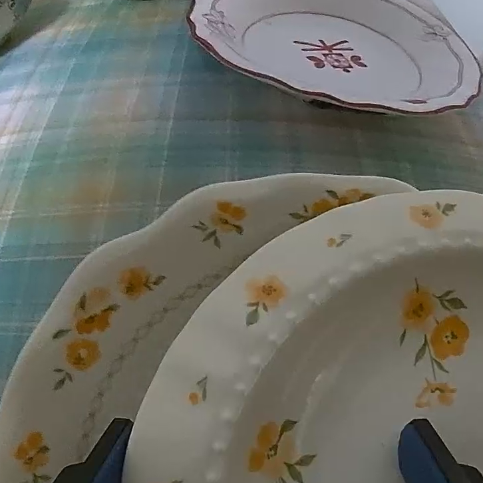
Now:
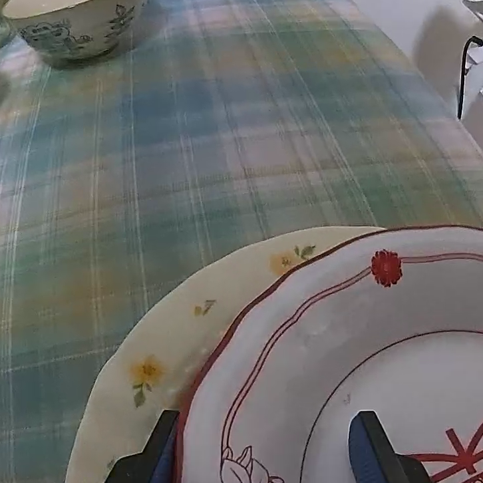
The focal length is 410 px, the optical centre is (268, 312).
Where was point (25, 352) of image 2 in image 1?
[16, 245]
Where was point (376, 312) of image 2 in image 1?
[404, 256]
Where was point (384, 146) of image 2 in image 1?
[436, 125]
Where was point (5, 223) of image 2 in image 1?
[32, 122]
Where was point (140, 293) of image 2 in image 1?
[150, 207]
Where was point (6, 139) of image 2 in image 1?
[55, 49]
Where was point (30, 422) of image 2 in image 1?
[1, 316]
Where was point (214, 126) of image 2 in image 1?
hidden
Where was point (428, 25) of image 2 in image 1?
out of view
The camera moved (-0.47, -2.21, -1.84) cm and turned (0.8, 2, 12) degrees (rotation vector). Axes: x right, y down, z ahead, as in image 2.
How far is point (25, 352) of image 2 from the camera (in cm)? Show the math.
Same point in image 1: (16, 245)
Lens distortion: too large to triangulate
Depth by eye ≈ 16.8 cm
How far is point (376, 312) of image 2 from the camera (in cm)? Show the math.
Same point in image 1: (404, 256)
Lens distortion: too large to triangulate
Depth by eye ≈ 13.4 cm
